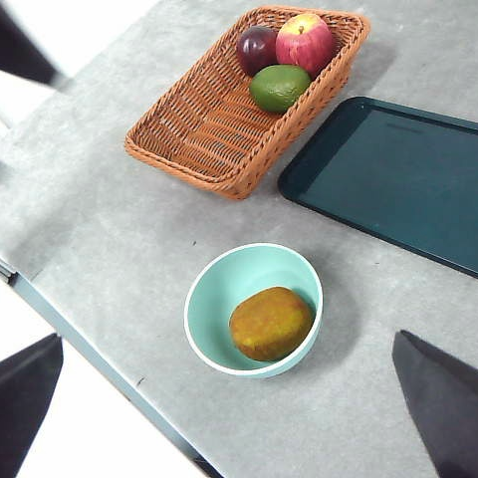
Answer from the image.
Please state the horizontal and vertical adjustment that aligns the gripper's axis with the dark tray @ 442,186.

Right by 20.6 cm; down by 3.9 cm

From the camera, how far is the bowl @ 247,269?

42.3 cm

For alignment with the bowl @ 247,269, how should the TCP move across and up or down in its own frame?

Right by 1.8 cm; down by 10.9 cm

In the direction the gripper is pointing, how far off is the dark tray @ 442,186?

31.8 cm

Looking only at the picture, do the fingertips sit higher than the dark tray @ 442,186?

No

